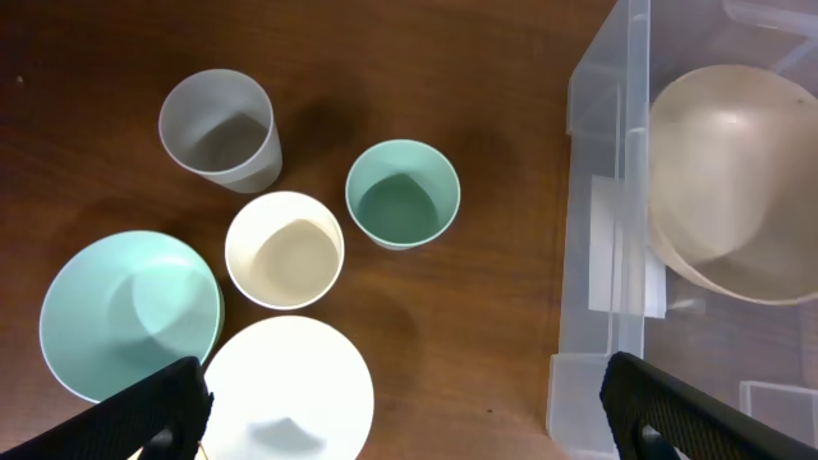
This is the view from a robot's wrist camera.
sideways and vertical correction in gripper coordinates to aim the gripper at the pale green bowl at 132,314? left 22.2 cm and down 13.2 cm
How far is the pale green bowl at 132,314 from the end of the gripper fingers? 32.3 cm
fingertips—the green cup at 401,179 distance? 26.8 cm
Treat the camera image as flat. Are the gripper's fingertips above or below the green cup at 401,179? below
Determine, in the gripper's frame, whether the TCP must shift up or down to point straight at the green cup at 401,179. down
